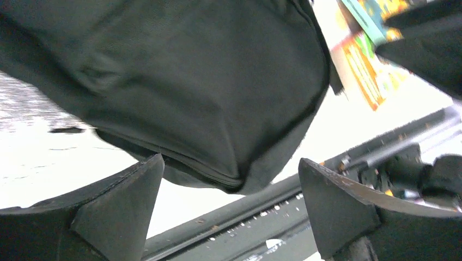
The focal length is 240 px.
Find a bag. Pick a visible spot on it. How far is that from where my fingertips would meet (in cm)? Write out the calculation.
Where the fingertips would meet: pixel (228, 162), depth ≈ 14.9 cm
Bag: pixel (196, 77), depth ≈ 26.8 cm
Ahead = object depth - fingertip depth = 26.8 - 14.9 = 11.9 cm
Right of the fingertips ≈ -3.9 cm
Down from the fingertips ≈ -8.2 cm
Straight-line distance = sqrt(ahead^2 + right^2 + down^2) = sqrt(11.9^2 + (-3.9)^2 + (-8.2)^2) = 15.0 cm
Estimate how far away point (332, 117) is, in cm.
41.4
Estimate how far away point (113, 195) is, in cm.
8.9
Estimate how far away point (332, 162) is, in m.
0.442
